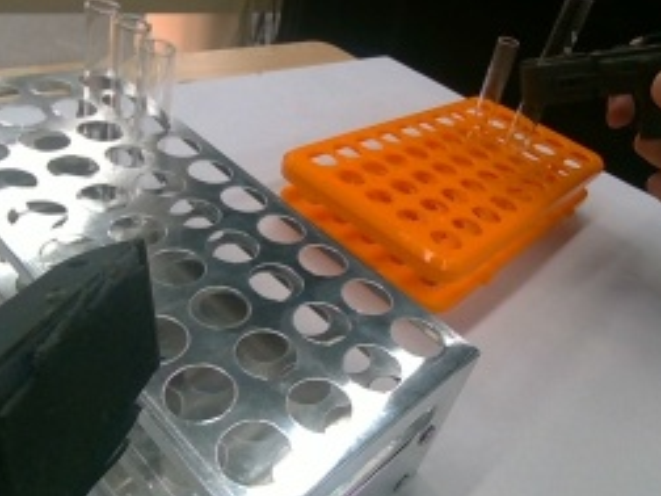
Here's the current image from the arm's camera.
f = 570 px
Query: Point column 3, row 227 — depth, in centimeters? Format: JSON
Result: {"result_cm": 20}
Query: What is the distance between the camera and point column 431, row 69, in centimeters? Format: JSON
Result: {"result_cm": 137}
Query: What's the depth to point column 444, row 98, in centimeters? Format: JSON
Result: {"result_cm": 60}
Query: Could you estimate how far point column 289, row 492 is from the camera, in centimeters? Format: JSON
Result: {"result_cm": 14}
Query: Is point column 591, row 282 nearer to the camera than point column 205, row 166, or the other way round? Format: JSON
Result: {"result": "point column 205, row 166"}
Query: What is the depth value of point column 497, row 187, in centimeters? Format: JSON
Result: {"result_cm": 35}
